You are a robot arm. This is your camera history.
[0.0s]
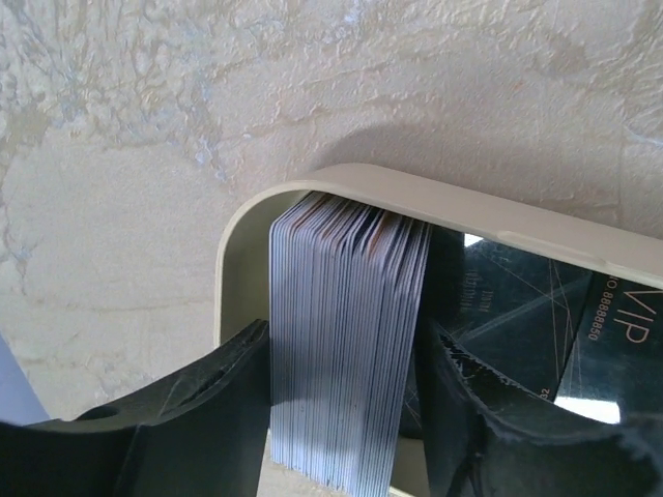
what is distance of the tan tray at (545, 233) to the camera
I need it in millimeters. 121 mm.
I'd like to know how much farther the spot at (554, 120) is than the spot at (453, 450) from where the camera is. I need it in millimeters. 52 mm.
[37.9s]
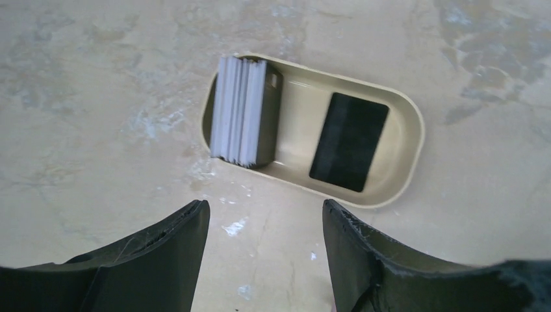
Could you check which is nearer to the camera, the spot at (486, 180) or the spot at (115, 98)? The spot at (486, 180).
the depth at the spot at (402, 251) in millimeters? 80 mm.
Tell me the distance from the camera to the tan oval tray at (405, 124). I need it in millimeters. 261 mm.
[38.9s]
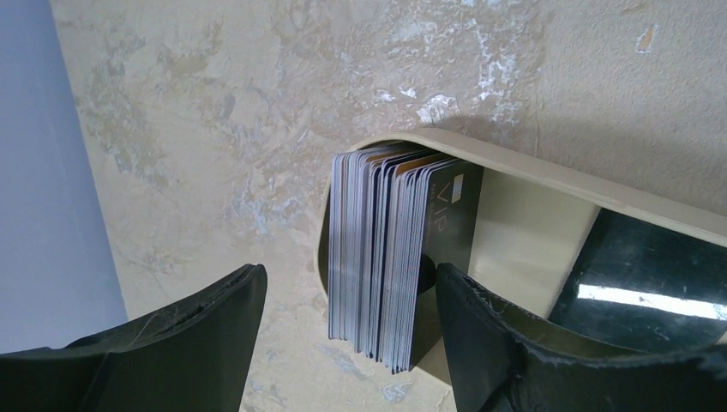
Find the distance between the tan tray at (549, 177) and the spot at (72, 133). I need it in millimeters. 426 mm.
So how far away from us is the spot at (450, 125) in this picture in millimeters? 174 mm.
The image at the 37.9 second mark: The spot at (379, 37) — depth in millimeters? 265 mm.
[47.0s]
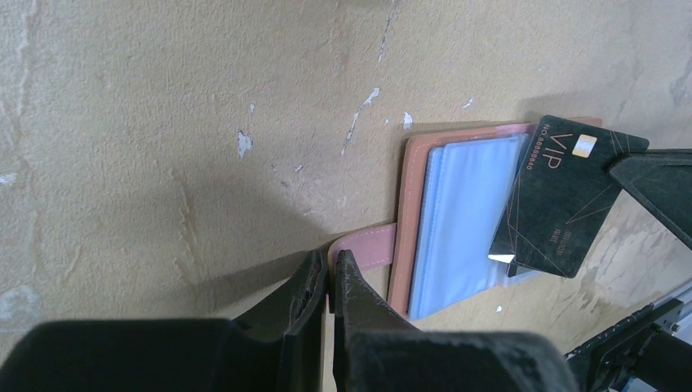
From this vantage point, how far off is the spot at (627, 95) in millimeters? 240 mm.
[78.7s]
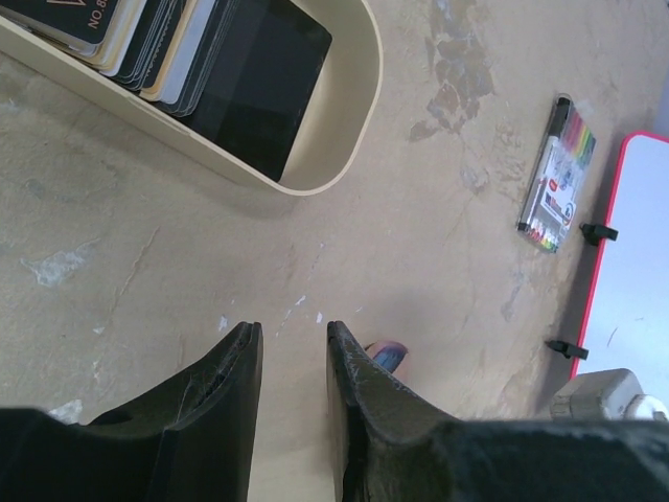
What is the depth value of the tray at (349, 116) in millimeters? 235 mm.
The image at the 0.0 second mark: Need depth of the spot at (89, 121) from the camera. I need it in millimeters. 211 mm.
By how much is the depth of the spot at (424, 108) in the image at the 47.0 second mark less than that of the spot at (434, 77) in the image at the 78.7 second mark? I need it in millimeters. 171 mm.
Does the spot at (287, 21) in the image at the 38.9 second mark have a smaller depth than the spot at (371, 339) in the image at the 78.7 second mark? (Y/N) Y.
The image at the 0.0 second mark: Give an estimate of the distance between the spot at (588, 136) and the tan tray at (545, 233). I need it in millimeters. 35 mm.
